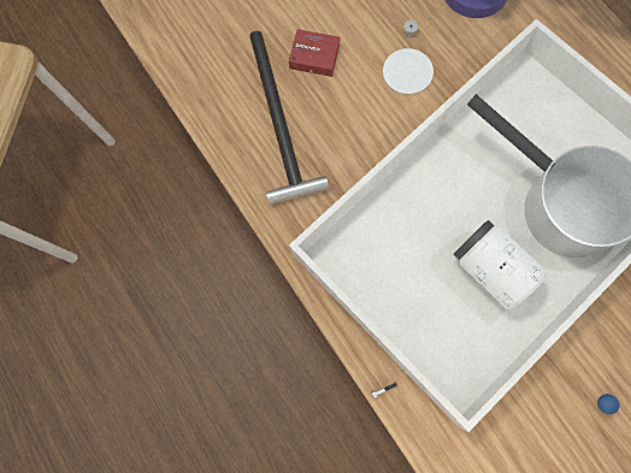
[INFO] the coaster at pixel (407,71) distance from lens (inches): 40
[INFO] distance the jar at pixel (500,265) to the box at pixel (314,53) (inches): 20
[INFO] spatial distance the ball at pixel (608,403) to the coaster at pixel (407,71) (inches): 27
